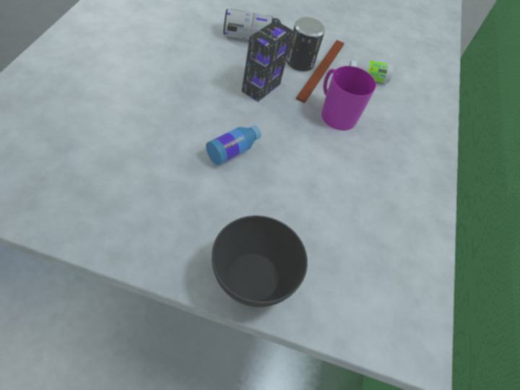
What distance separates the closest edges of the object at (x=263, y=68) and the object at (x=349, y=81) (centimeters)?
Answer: 9.5
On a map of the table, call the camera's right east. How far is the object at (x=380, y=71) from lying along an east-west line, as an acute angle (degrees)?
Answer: 5
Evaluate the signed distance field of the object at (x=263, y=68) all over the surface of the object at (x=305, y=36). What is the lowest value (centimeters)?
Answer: 6.7
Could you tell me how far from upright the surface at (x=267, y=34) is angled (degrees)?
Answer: 90
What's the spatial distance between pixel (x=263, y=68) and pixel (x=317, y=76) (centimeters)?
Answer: 20.1
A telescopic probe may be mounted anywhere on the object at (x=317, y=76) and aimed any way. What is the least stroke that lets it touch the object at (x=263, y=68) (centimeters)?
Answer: 5.2
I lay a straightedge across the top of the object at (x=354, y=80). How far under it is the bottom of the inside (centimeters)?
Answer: 10.7
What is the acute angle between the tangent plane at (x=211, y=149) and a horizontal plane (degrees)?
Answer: 89
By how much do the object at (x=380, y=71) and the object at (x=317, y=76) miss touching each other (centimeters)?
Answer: 4.5
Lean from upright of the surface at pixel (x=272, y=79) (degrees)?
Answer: 0
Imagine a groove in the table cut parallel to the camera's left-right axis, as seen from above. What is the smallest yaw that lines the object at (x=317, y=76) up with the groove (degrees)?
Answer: 63
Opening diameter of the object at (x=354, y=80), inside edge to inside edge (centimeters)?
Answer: 9.3
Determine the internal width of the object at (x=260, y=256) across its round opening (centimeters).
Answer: 14.7
